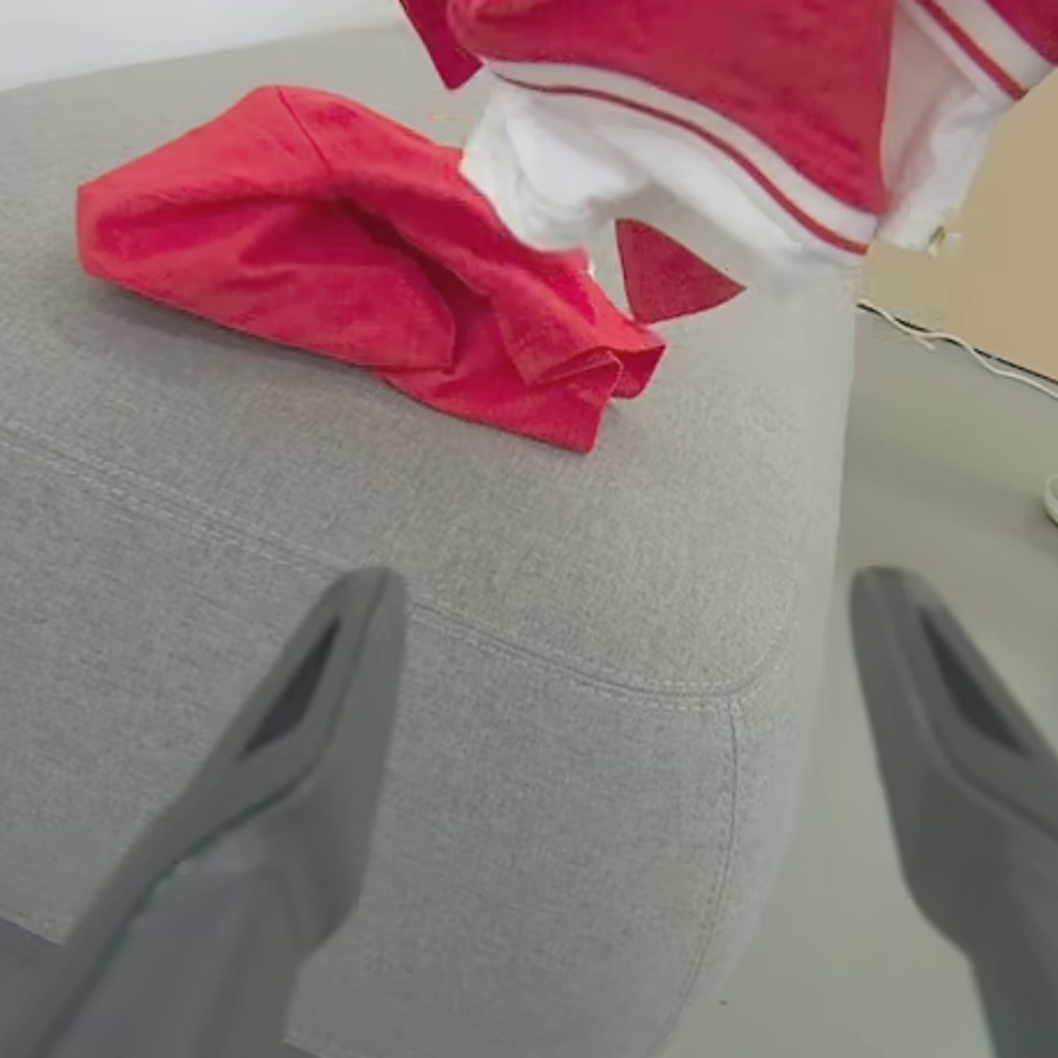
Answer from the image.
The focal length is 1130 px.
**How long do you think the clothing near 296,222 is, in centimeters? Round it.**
Roughly 21 centimeters.

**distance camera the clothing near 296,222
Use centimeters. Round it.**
Roughly 40 centimeters.

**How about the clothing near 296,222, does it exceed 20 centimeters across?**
No.

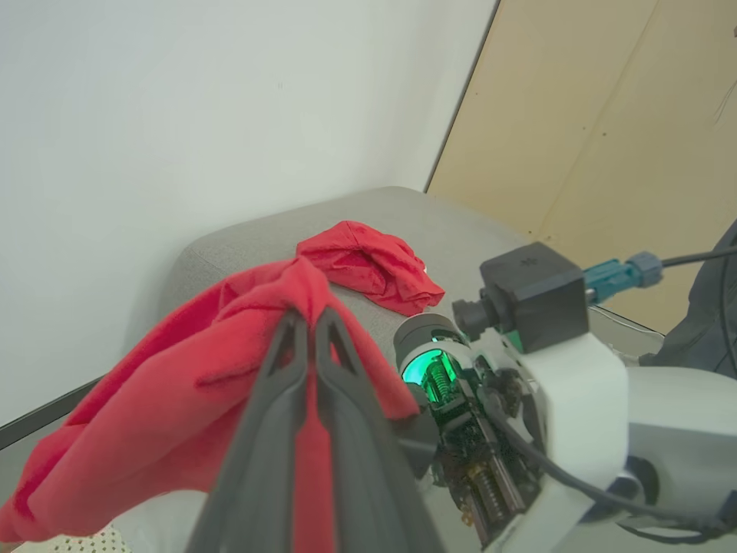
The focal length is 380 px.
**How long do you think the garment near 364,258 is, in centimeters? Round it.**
Roughly 20 centimeters.

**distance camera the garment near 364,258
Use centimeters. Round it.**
Roughly 54 centimeters.

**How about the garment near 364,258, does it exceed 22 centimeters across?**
No.

